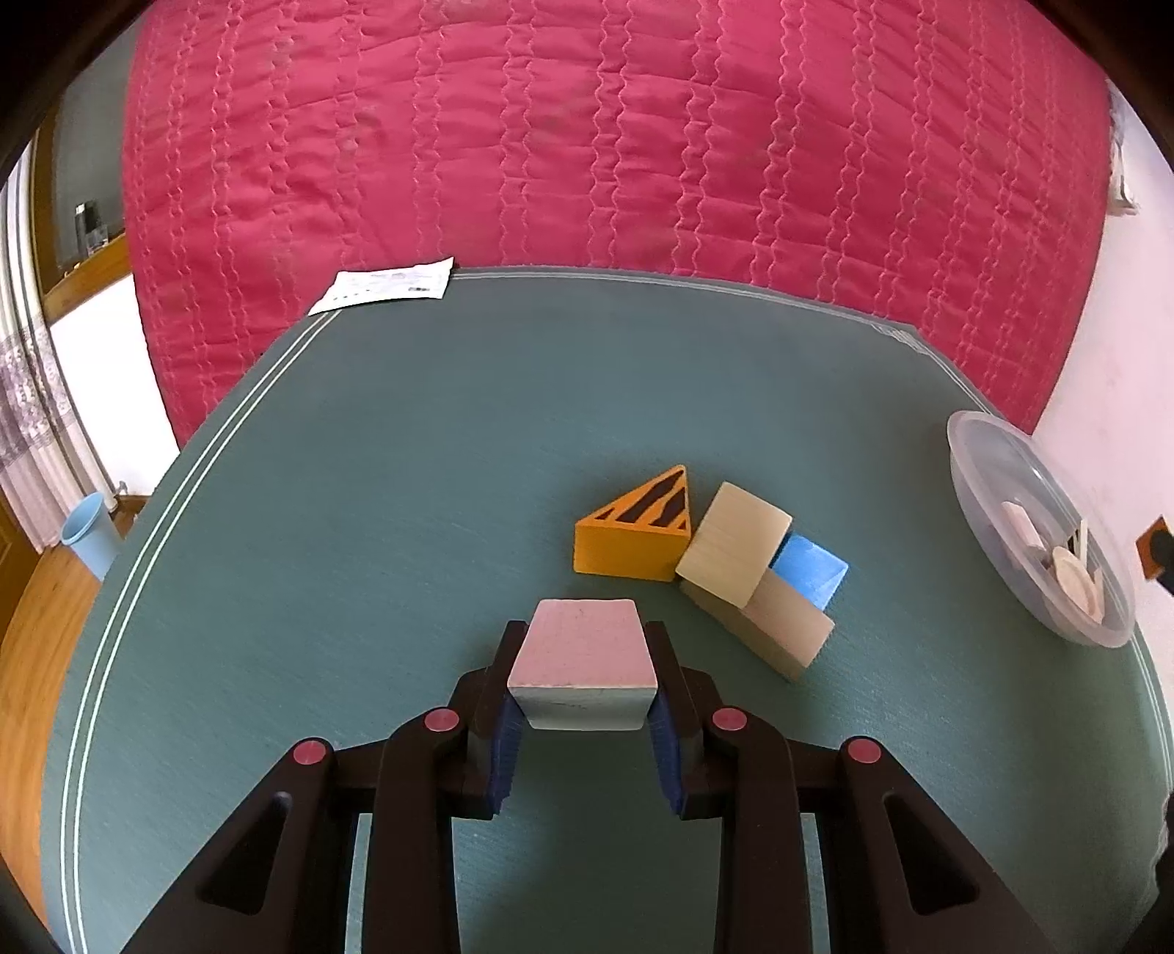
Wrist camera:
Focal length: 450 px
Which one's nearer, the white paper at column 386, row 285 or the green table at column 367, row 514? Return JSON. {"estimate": "green table"}
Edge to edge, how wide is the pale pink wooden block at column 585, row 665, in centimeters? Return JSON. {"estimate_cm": 3}
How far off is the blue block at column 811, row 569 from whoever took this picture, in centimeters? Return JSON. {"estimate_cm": 17}
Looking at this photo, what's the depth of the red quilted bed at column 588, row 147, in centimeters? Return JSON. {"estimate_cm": 37}
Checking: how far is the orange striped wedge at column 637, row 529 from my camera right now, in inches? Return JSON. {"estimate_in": 6}
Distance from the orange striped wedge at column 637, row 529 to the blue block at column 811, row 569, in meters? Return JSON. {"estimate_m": 0.08}
